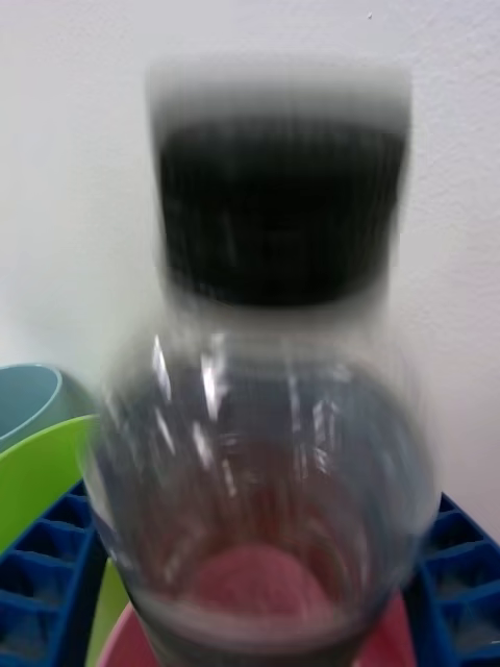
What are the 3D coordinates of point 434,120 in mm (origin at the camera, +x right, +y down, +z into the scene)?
(85, -98, 183)

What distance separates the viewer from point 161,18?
21.3 cm

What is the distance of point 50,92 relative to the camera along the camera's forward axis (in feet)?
0.89

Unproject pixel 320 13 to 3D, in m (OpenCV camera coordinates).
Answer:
(0.034, -0.146, 0.183)

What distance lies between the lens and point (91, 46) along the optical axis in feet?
0.79

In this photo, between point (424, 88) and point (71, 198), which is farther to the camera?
point (71, 198)

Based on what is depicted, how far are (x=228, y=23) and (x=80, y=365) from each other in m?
0.33

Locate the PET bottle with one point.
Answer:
(259, 418)

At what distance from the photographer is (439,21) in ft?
0.55

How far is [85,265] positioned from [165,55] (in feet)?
0.57

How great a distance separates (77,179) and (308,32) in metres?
0.19

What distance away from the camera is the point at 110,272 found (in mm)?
329

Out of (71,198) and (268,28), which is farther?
(71,198)

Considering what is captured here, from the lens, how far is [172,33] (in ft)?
0.71

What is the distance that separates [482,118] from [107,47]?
0.679ft

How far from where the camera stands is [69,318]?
1.290ft

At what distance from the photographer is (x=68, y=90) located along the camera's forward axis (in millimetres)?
264
